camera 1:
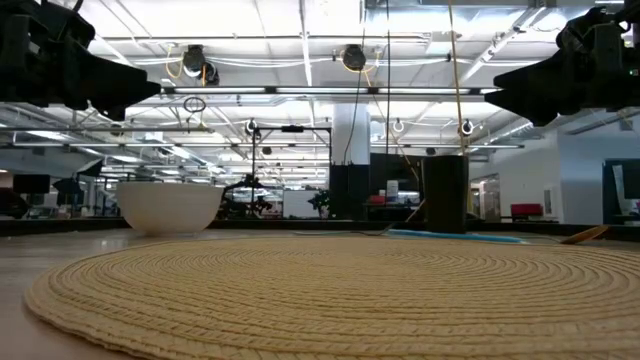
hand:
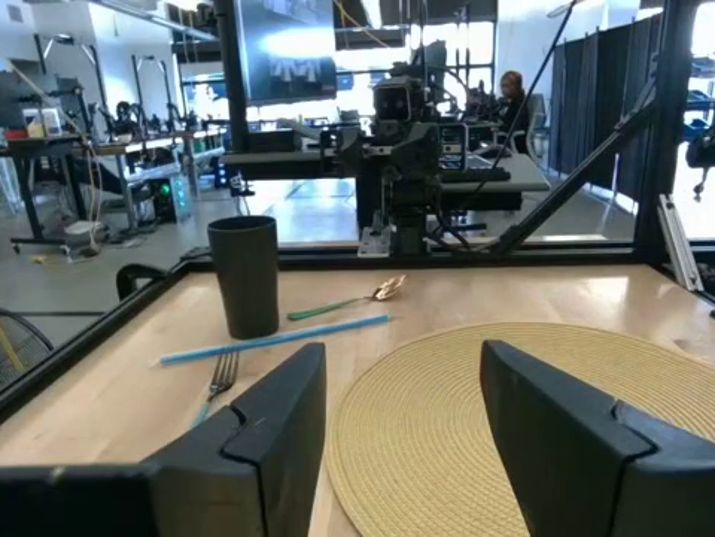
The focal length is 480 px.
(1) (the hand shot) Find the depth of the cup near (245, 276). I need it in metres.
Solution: around 0.52 m
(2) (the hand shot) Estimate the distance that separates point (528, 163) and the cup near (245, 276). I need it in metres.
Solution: around 0.96 m
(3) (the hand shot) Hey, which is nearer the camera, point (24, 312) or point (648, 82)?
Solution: point (648, 82)
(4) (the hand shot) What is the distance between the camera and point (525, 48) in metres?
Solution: around 4.53 m
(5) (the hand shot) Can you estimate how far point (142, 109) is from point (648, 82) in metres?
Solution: around 5.25 m
